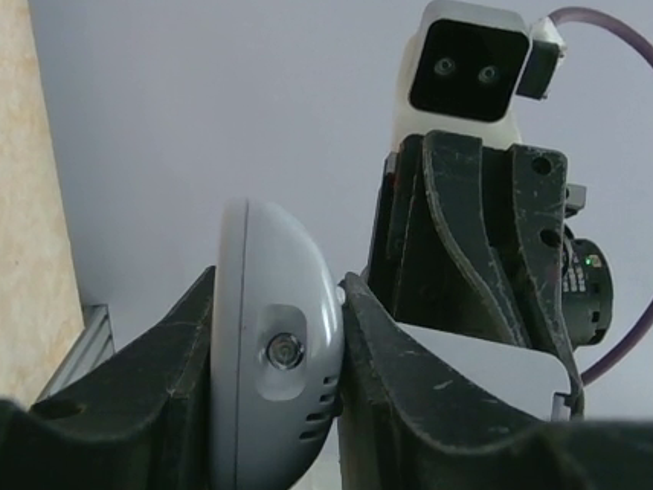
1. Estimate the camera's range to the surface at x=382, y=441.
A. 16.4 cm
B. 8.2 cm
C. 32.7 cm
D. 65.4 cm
B. 8.2 cm
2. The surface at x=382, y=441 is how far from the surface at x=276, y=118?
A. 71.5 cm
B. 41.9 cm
A. 71.5 cm
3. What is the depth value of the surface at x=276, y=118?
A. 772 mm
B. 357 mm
A. 772 mm
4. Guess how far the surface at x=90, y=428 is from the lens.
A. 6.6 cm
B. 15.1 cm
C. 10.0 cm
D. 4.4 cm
A. 6.6 cm
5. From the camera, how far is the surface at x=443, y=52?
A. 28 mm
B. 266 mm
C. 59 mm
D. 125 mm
B. 266 mm
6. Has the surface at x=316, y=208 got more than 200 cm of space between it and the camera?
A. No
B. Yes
A. No
